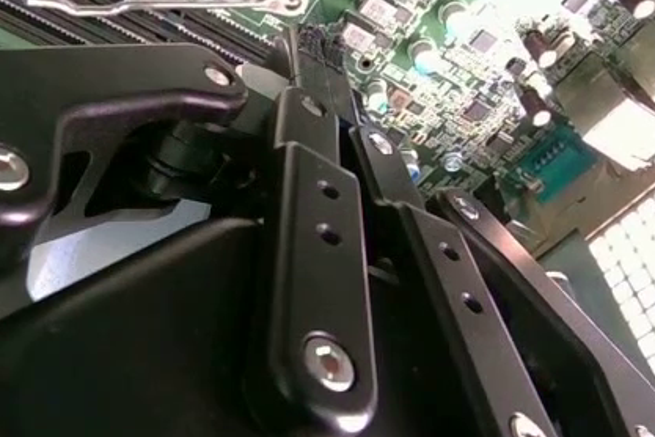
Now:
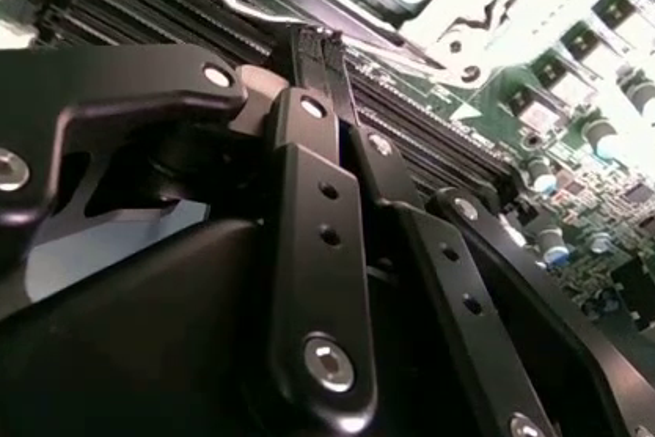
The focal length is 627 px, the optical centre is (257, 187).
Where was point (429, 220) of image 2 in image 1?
on the gripper
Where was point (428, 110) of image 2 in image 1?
[265, 39]
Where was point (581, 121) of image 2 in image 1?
[405, 43]
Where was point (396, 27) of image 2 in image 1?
out of view
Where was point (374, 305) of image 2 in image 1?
on the gripper
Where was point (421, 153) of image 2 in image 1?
hidden
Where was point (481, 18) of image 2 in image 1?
out of view
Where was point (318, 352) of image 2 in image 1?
on the gripper
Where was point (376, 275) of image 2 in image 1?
on the gripper
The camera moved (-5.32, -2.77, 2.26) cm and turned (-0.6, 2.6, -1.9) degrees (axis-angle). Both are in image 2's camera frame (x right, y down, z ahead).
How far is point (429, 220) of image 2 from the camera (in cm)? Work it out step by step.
Match in image 1: it moves with the camera, so can't triangulate
Depth by eye ≈ 10.8 cm
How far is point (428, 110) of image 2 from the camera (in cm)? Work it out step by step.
Match in image 1: (265, 39)
Lens distortion: small
With the camera's turn undone = (265, 39) rotated by (0.6, -2.6, 1.9) degrees = (242, 32)
Shift in x = 242 − 428 = -186 px
Pixels from centre = 242 − 257 = -15 px
Depth = (focal length × move right − pixels from centre × move ahead) ÷ shift = (627 × (-5.32) − (-15) × 2.26) ÷ (-186) = (-3335.64 − (-33.9)) ÷ (-186) = -3301.74 ÷ (-186) = 17.8 cm
